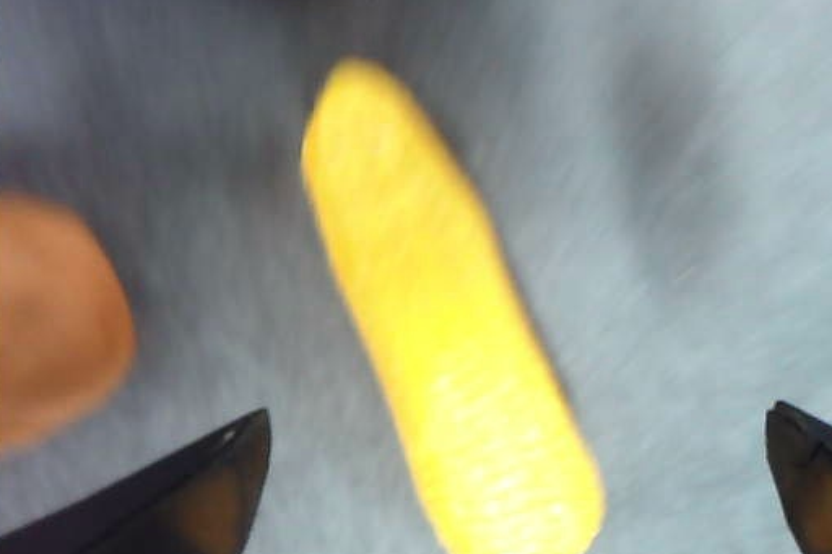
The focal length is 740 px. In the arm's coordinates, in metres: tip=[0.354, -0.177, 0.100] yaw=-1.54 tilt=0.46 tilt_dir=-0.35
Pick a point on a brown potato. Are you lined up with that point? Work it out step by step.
Brown potato: pixel (46, 315)
Going straight down, the gripper lands at: (491, 408)
Error right in the picture ≈ -0.090 m
Error up in the picture ≈ 0.022 m
Picture right, in the arm's axes = (cos(yaw), sin(yaw)) = (cos(-1.54), sin(-1.54)) = (0.031, -1.000)
Picture up, in the arm's axes = (-sin(yaw), cos(yaw)) = (1.000, 0.031)
Move = error right × picture right + error up × picture up = -0.090 × (0.031, -1.000) + 0.022 × (1.000, 0.031) = (0.019, 0.091) m
Goal = tip + move = (0.354, -0.177) + (0.019, 0.091) = (0.373, -0.086) m
Length of the move = √(0.019² + 0.091²) = 0.093 m
Lined up (within 0.02 m)? 0.093 ≥ 0.02, so no
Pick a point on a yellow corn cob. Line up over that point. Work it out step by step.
Yellow corn cob: pixel (452, 328)
Going straight down, the gripper lands at: (491, 408)
Error right in the picture ≈ -0.009 m
Error up in the picture ≈ 0.018 m
Picture right, in the arm's axes = (cos(yaw), sin(yaw)) = (cos(-1.54), sin(-1.54)) = (0.031, -1.000)
Picture up, in the arm's axes = (-sin(yaw), cos(yaw)) = (1.000, 0.031)
Move = error right × picture right + error up × picture up = -0.009 × (0.031, -1.000) + 0.018 × (1.000, 0.031) = (0.018, 0.010) m
Goal = tip + move = (0.354, -0.177) + (0.018, 0.010) = (0.372, -0.167) m
Length of the move = √(0.018² + 0.010²) = 0.021 m
Already lined up (within 0.02 m)? 0.021 ≥ 0.02, so no
